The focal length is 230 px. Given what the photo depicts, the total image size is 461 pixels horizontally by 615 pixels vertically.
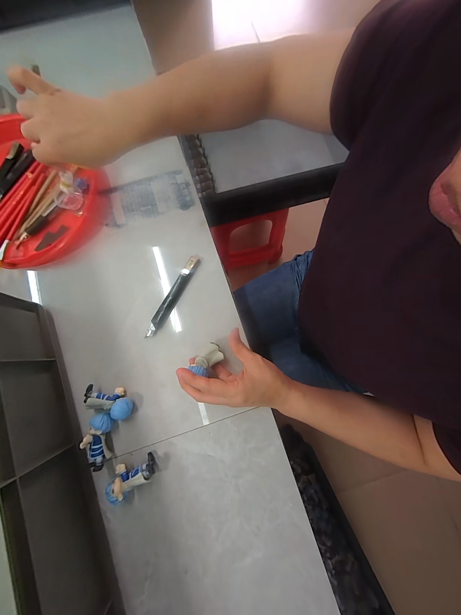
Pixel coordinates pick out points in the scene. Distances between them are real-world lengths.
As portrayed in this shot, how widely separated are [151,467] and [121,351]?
0.155 metres

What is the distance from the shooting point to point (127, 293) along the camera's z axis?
1.167 ft

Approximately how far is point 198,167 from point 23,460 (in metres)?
0.735

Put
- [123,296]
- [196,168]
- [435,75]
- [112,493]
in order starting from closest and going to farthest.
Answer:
1. [435,75]
2. [112,493]
3. [123,296]
4. [196,168]

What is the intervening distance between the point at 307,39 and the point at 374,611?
1.388 m

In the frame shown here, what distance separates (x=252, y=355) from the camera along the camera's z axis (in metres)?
0.290

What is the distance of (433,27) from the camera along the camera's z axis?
16.6 centimetres

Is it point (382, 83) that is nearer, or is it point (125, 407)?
point (382, 83)

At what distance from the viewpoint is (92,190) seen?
38.4cm

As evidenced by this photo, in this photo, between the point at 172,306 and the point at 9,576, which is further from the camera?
the point at 172,306

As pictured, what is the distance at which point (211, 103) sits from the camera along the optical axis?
0.272 metres

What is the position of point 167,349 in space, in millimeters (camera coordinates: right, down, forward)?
(-91, 60, 337)

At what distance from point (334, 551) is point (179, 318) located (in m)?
0.995

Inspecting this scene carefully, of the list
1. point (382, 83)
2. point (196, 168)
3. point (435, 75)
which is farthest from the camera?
point (196, 168)

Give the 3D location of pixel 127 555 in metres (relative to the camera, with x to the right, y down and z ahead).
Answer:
(-0.128, 0.308, 0.291)

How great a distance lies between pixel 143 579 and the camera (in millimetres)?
286

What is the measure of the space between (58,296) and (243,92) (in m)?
0.372

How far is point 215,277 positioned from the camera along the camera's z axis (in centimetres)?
35.7

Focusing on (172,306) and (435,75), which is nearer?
(435,75)

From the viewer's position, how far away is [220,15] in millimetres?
667

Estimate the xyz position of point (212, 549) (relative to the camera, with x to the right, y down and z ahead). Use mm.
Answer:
(-22, 296, 287)

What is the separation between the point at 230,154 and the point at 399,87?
58.7cm

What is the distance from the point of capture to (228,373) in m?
0.319
